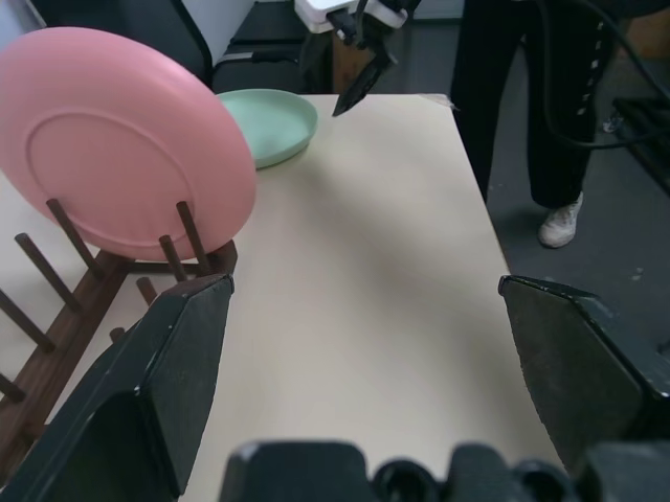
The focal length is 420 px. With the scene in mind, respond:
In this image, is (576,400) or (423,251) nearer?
(576,400)

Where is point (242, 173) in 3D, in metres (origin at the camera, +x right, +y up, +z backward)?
(-0.060, 0.052, -0.271)

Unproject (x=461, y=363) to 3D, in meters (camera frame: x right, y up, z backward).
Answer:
(0.087, -0.076, -0.284)

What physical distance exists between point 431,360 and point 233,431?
13.8 cm

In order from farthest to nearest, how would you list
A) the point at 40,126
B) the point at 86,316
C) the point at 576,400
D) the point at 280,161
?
the point at 280,161 → the point at 86,316 → the point at 40,126 → the point at 576,400

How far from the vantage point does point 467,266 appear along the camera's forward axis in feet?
1.143

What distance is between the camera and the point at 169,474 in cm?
6.8

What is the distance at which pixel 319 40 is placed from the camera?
376 millimetres

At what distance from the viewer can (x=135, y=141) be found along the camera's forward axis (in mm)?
245

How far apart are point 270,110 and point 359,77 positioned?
0.175 meters

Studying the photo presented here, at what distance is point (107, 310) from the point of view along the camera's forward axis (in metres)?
0.324

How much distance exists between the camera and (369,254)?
14.27 inches

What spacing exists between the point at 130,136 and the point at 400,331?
219 mm

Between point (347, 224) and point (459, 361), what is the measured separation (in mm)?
165

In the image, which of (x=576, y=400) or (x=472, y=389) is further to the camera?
(x=472, y=389)

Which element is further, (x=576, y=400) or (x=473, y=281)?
(x=473, y=281)

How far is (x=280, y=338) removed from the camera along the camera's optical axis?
0.303m

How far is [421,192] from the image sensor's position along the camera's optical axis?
0.423 m

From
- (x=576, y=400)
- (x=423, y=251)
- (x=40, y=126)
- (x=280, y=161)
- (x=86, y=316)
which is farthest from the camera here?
(x=280, y=161)

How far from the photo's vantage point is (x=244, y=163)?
268 mm

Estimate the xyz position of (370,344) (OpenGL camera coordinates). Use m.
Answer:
(0.026, -0.066, -0.298)

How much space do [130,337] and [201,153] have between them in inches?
7.99

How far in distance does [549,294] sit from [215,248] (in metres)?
0.267
